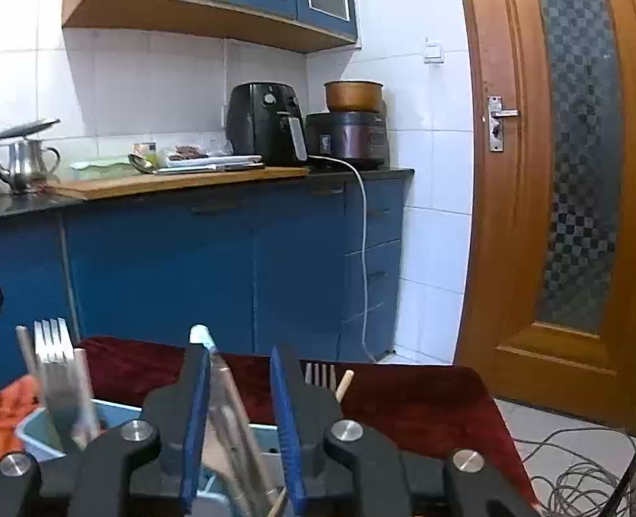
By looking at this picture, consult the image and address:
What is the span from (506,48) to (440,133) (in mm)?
423

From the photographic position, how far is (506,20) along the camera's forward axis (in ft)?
3.420

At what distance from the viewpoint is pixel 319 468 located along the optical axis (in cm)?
7.8

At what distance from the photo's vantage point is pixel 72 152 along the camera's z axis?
1.026 metres

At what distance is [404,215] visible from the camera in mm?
1569

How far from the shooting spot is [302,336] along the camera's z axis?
1.226 metres

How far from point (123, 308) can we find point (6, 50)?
869mm

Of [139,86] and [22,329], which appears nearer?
[22,329]

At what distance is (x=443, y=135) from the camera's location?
1.391m

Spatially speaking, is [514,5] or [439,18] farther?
[439,18]

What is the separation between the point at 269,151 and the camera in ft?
3.993

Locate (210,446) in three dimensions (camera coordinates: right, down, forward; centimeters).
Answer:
(-5.8, 10.9, 21.0)

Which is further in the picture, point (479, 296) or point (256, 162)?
point (479, 296)

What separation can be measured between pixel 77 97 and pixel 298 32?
82.1cm

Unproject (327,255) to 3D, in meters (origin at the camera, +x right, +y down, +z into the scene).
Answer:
(0.031, -0.009, 1.240)

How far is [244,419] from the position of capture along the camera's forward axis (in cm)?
21.9

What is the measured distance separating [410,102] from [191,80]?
0.820 m

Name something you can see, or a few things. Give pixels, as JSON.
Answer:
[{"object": "white-tipped utensil", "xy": [201, 339]}]
